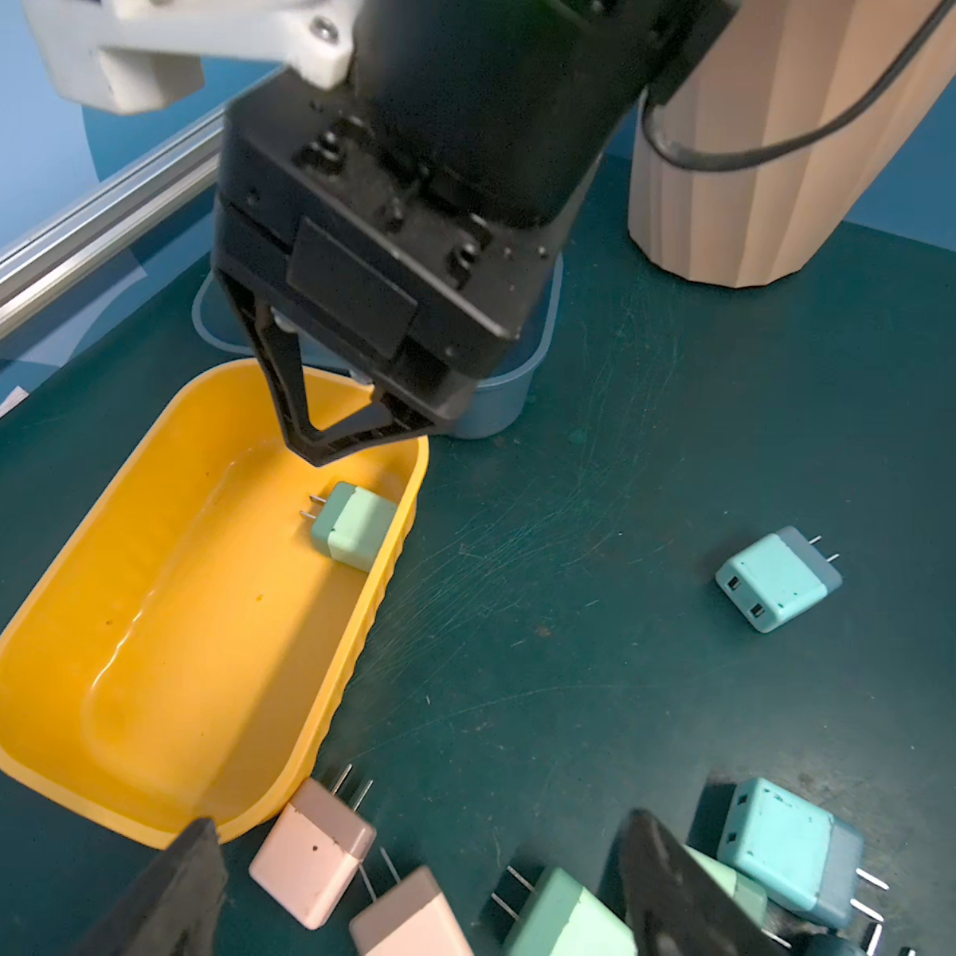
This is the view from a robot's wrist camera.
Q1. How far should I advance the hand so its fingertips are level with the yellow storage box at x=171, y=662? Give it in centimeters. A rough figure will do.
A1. 17 cm

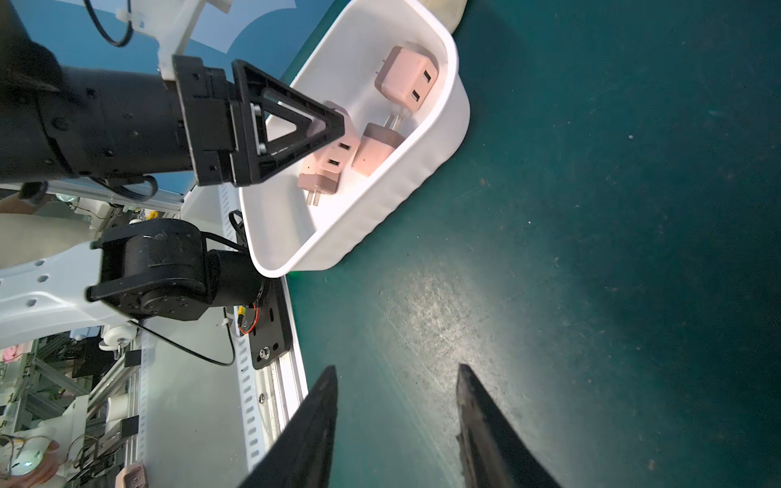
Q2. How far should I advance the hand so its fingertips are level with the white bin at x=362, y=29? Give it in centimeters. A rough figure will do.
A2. 24 cm

